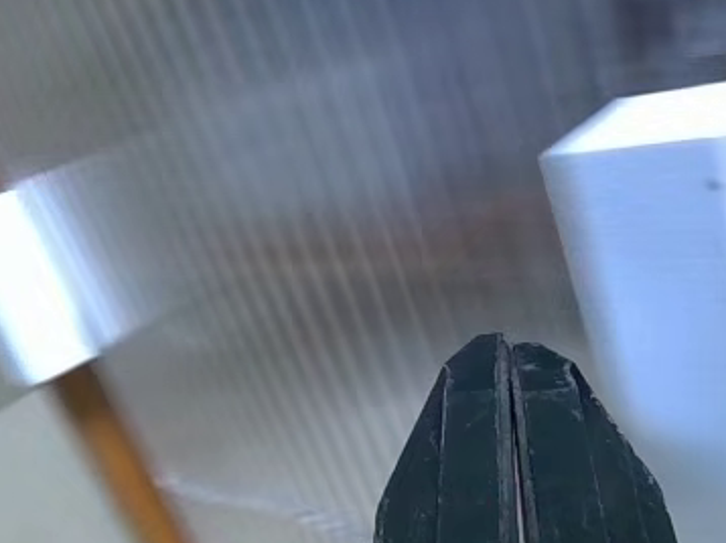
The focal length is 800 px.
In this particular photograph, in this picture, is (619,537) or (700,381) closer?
(619,537)

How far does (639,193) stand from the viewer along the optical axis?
0.093m

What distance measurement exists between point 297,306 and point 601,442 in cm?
10.8

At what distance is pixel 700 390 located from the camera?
0.316 ft

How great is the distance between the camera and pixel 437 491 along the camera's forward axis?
79 millimetres

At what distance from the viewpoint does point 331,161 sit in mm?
158

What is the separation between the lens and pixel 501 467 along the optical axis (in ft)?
0.265

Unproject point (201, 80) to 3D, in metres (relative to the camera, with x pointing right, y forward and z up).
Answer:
(-0.033, 0.169, 0.040)

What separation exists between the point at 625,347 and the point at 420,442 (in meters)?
0.032

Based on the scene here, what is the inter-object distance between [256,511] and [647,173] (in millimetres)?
173

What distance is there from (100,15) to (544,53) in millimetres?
105

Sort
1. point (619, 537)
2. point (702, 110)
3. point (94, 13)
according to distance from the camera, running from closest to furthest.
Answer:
point (619, 537), point (702, 110), point (94, 13)

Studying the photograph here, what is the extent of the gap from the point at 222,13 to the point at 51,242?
9.9 centimetres

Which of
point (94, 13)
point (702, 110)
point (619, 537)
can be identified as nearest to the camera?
point (619, 537)

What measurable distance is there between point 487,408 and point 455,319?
65 millimetres

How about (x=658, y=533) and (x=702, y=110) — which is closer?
(x=658, y=533)

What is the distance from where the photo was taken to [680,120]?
0.306ft

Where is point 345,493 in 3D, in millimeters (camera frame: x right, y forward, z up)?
(-4, 204, -57)

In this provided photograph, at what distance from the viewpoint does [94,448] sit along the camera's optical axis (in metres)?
0.259

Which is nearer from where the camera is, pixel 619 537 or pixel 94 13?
pixel 619 537

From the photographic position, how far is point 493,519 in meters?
0.074

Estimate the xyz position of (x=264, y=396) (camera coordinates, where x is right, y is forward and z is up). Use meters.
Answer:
(-0.025, 0.206, -0.032)

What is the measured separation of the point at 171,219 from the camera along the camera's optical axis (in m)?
0.195
